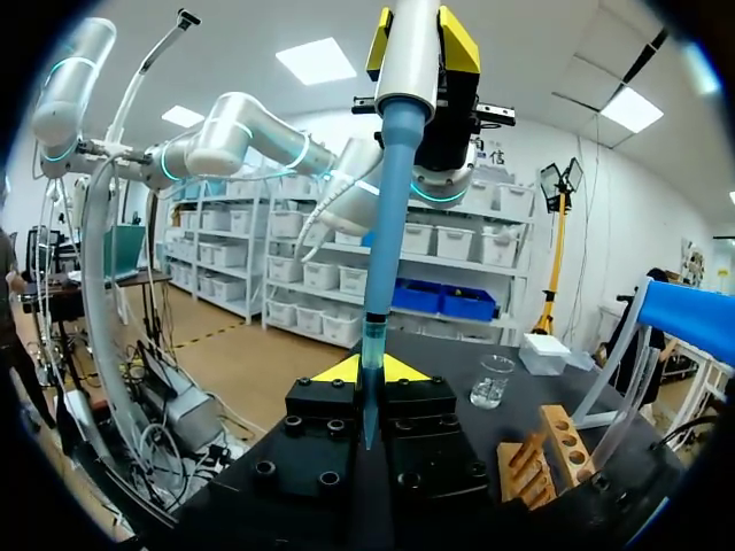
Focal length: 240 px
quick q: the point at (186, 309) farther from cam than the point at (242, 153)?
Yep.
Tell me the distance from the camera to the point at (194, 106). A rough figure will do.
I'd estimate 2.1 metres.
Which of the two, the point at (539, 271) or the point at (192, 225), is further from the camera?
Farther: the point at (192, 225)
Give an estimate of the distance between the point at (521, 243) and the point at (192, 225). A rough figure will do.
I get 4.0 metres.
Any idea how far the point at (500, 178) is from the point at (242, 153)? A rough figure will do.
approx 2.3 metres
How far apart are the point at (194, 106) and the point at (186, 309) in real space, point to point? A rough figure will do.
Best guess: 2.8 metres.
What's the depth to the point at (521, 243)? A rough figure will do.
Roughly 1.9 metres.
